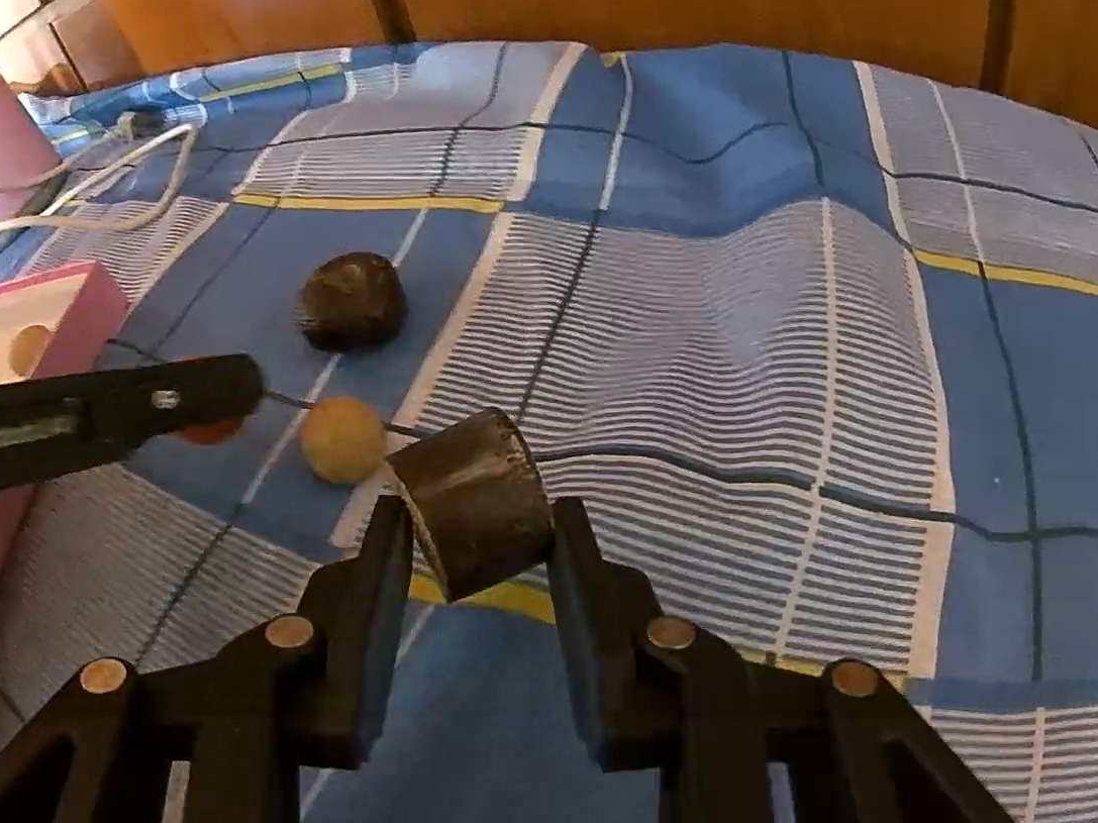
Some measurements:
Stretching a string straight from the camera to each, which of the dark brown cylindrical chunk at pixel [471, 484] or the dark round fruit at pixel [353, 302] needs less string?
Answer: The dark brown cylindrical chunk.
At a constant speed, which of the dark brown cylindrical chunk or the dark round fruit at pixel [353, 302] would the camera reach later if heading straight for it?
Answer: The dark round fruit.
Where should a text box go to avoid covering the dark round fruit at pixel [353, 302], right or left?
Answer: Right.
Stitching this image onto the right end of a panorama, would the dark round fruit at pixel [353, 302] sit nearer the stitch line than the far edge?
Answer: Yes.
